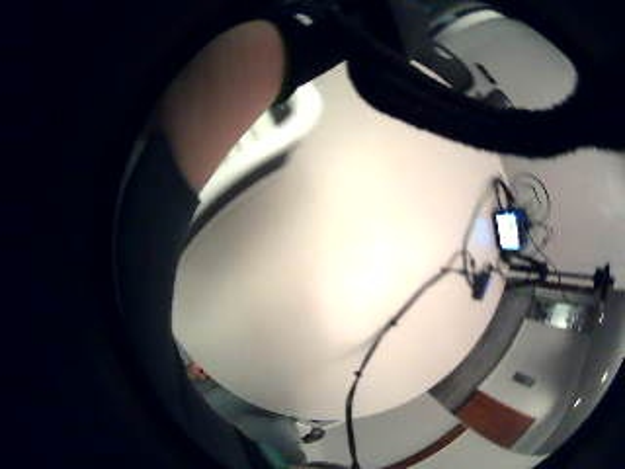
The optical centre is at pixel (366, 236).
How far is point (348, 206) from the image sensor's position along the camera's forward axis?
23.7 centimetres

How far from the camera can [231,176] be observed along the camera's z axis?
0.088 m
